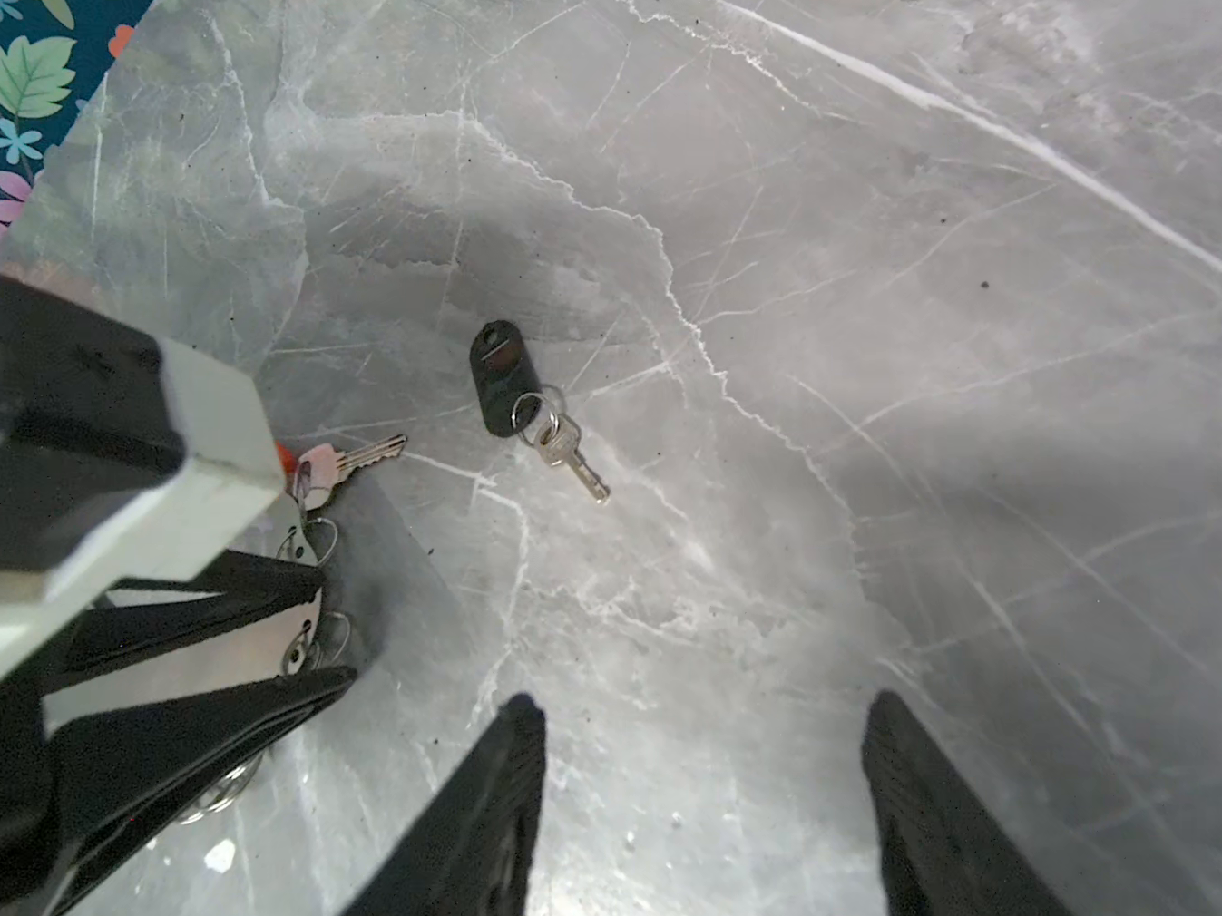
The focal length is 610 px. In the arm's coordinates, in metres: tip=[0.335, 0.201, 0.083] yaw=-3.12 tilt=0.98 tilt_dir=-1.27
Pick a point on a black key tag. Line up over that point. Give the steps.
Black key tag: at (503, 367)
Spot straight below the gripper: (799, 710)
Gap right in the picture ≈ -0.100 m
Gap up in the picture ≈ 0.106 m
Picture right, in the arm's axes = (cos(yaw), sin(yaw)) = (cos(-3.12), sin(-3.12)) = (-1.000, -0.022)
Picture up, in the arm's axes = (-sin(yaw), cos(yaw)) = (0.022, -1.000)
Move = gap right × picture right + gap up × picture up = -0.100 × (-1.000, -0.022) + 0.106 × (0.022, -1.000) = (0.102, -0.104) m
Goal = tip + move = (0.335, 0.201) + (0.102, -0.104) = (0.437, 0.097) m
Length of the move = √(0.102² + (-0.104)²) = 0.146 m
Lined up before the move (within 0.02 m)? 0.146 ≥ 0.02, so no
